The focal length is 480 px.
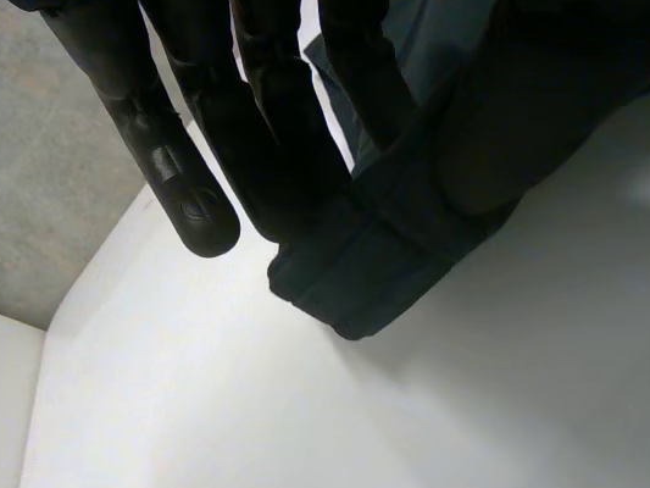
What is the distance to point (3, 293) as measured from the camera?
56.5 cm

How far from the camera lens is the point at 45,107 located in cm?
50.9

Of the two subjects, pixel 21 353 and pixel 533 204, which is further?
pixel 21 353

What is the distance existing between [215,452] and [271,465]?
0.041 metres

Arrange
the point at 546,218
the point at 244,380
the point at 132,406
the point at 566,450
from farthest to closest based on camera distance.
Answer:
1. the point at 132,406
2. the point at 244,380
3. the point at 546,218
4. the point at 566,450

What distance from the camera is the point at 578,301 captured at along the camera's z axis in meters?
0.126

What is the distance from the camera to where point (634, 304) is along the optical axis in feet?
0.379

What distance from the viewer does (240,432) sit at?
0.203 meters

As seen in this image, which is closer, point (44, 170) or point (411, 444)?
point (411, 444)

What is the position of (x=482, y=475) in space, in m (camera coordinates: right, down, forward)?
(0.041, 0.060, 0.122)

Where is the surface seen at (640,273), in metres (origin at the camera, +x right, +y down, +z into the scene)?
(0.079, 0.008, 0.118)

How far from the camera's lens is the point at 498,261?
5.94 inches

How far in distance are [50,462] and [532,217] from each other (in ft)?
1.252

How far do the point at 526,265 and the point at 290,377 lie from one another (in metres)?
0.104

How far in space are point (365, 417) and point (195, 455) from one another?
0.333 ft

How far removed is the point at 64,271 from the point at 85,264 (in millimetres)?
26

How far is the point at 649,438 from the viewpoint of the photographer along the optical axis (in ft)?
0.331

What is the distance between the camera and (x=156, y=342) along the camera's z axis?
31.7 cm

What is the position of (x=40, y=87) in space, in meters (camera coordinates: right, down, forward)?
(-0.296, -0.163, 0.501)

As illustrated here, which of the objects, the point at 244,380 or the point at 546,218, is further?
the point at 244,380

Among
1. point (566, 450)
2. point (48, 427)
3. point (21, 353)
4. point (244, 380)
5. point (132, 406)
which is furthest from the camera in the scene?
point (21, 353)

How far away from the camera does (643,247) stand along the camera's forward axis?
0.395 ft

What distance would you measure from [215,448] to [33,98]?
45.7 centimetres
